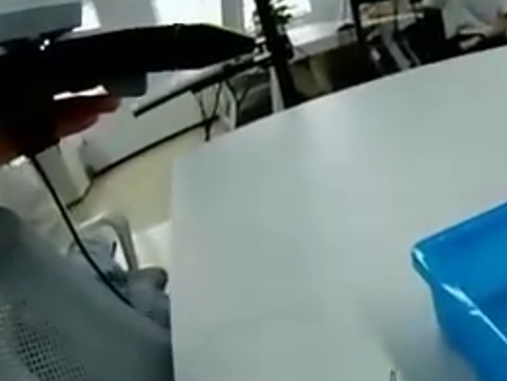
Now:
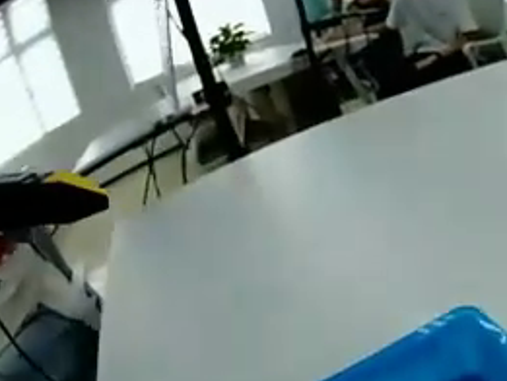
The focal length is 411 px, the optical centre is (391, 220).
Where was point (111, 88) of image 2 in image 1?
hidden
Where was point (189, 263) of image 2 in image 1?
[261, 181]
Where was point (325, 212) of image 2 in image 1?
[400, 139]
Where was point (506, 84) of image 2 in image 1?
out of view
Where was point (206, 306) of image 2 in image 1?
[286, 211]
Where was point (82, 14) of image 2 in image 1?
out of view
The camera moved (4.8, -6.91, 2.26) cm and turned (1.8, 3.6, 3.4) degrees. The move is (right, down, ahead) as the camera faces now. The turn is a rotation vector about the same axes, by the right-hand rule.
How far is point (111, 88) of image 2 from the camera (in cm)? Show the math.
Match in image 1: hidden, so can't triangulate
Depth by eye: about 322.3 cm
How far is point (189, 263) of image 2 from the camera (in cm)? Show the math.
Match in image 1: (261, 181)
Lens distortion: too large to triangulate
Depth by eye: about 41.8 cm
